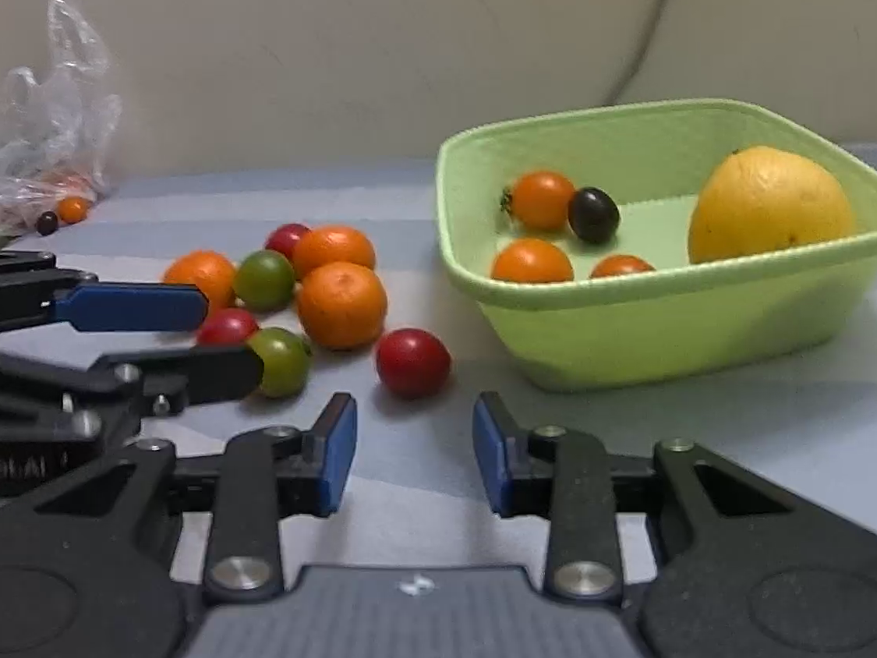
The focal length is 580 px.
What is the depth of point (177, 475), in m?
0.09
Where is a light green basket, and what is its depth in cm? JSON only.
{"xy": [660, 330], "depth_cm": 15.7}
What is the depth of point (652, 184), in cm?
29.5
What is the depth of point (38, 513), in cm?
6.0
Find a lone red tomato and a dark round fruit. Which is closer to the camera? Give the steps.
Lone red tomato: pixel (414, 362), depth ≈ 19.5 cm
Dark round fruit: pixel (593, 214), depth ≈ 25.5 cm
Depths: 19.5 < 25.5
Closer to the camera: lone red tomato
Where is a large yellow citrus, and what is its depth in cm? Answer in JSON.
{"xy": [769, 217], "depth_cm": 15.8}
